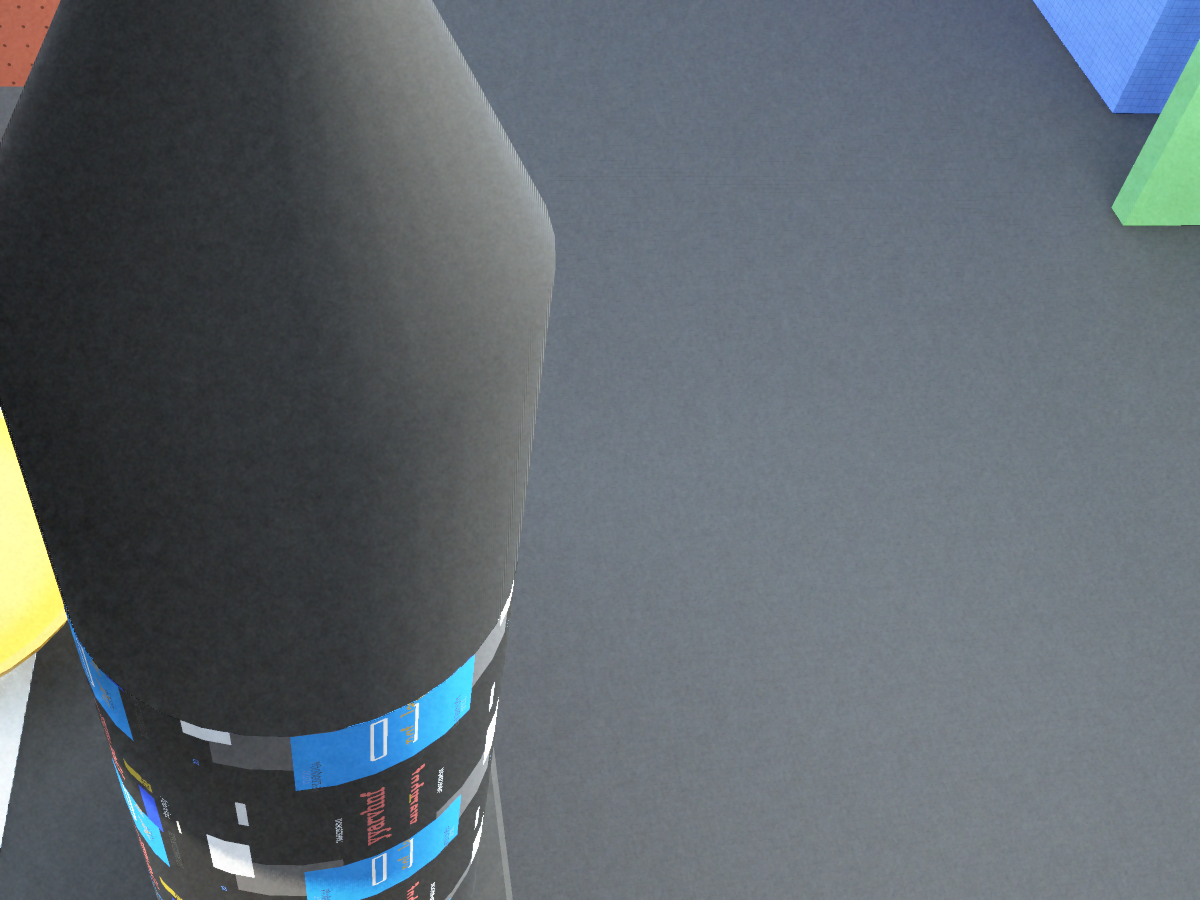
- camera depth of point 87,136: 6.3 inches
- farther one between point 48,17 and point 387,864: point 48,17
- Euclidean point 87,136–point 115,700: 4.6 inches
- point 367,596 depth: 8.0 inches
